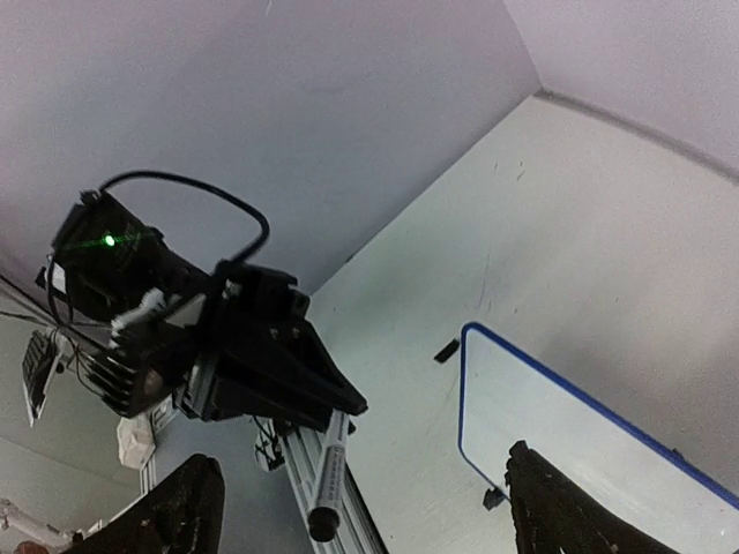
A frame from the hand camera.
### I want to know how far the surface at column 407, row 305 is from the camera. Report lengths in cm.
65.0 cm

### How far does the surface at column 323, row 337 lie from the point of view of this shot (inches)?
28.7 in

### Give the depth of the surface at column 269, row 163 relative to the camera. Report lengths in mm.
658 mm

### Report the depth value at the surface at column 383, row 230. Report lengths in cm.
78.6 cm

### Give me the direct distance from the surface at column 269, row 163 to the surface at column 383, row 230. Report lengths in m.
0.262 m

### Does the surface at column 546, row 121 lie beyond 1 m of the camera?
No

